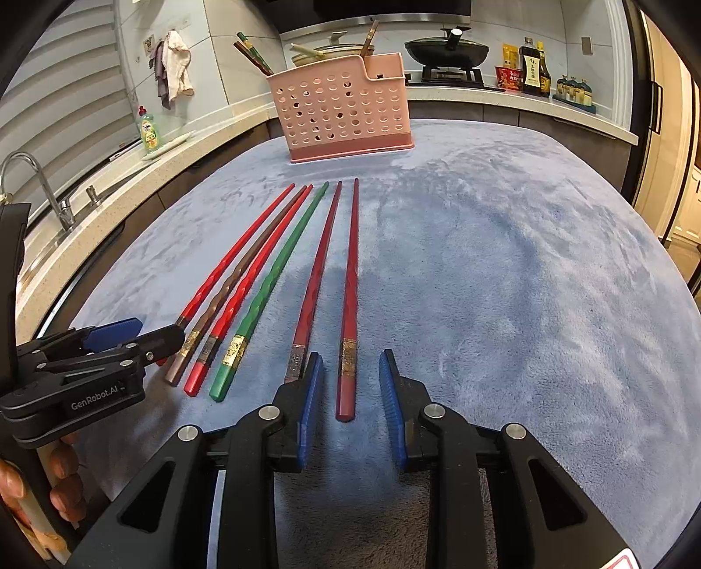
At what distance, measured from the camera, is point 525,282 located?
0.455ft

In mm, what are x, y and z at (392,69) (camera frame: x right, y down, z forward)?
(57, -321, 286)

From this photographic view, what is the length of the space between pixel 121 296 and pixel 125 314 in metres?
0.046

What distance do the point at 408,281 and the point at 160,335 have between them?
0.149m

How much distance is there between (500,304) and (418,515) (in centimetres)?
11.2

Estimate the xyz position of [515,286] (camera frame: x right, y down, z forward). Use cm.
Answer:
(9.5, -0.4, 13.8)

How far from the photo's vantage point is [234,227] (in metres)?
0.253

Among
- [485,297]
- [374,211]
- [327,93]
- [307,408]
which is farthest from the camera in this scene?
[327,93]

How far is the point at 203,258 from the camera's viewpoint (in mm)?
225

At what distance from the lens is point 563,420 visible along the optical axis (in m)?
0.082

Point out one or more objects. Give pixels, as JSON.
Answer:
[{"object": "tap", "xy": [52, 195]}]

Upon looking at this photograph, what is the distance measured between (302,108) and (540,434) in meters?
0.412

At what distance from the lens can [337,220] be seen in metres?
0.220

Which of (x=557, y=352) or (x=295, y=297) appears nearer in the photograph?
(x=557, y=352)

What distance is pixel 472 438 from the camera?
6.3 centimetres

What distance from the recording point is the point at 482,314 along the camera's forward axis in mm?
131

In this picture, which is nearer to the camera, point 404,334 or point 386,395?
point 386,395

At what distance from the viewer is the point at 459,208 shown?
0.204 metres
